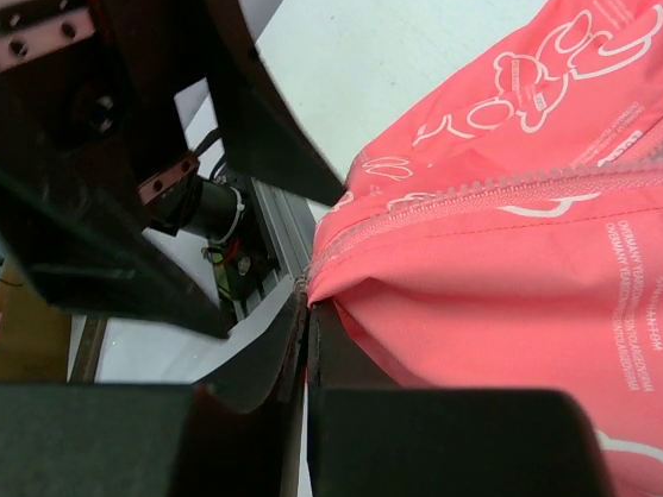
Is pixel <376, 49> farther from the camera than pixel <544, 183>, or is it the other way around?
Pixel <376, 49>
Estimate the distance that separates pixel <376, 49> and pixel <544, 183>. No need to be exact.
36 centimetres
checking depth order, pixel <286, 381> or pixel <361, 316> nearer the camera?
Pixel <286, 381>
